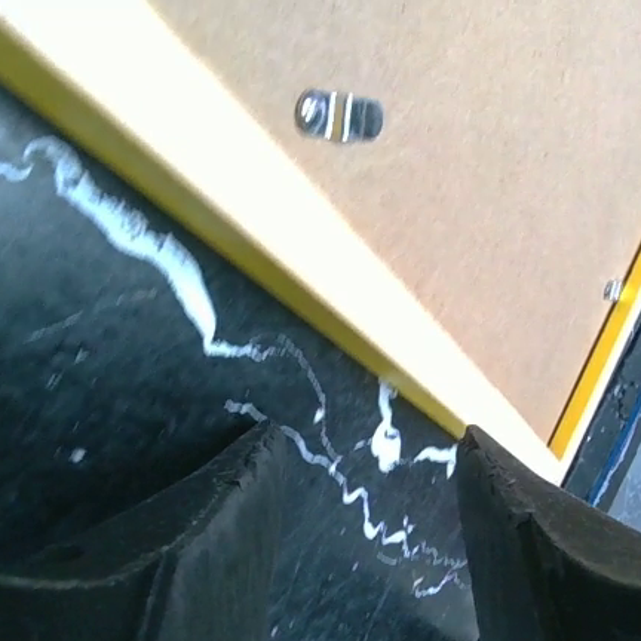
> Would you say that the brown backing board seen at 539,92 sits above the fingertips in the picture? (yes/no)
yes
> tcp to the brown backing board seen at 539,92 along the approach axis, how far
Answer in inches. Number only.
3.6
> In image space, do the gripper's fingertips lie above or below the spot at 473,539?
above
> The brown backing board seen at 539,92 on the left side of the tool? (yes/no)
no
